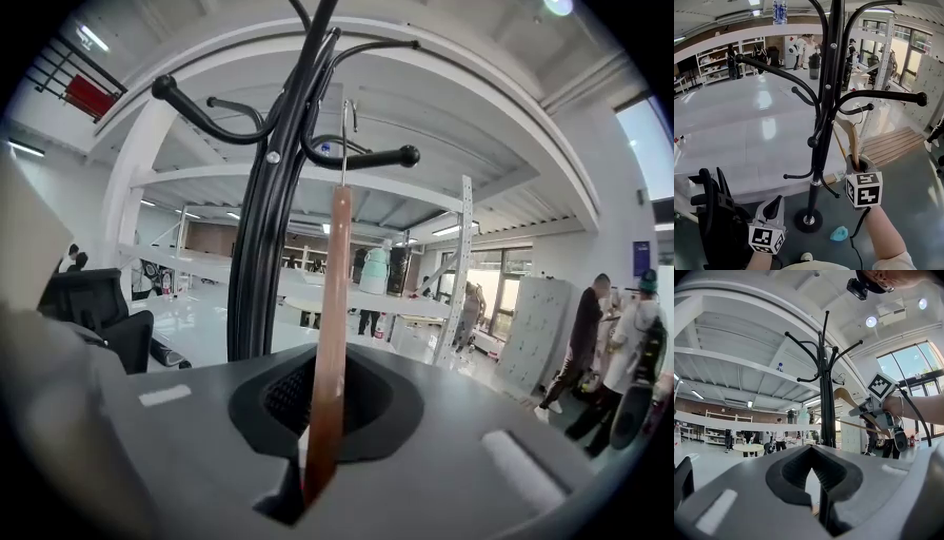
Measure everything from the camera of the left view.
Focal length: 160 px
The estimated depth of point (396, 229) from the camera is one thousand eighty-two millimetres.
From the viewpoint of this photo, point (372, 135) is one thousand three hundred twenty-one millimetres away.
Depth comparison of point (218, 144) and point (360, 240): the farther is point (360, 240).
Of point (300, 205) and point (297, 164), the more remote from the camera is point (300, 205).
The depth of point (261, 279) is one hundred thirty-eight millimetres.
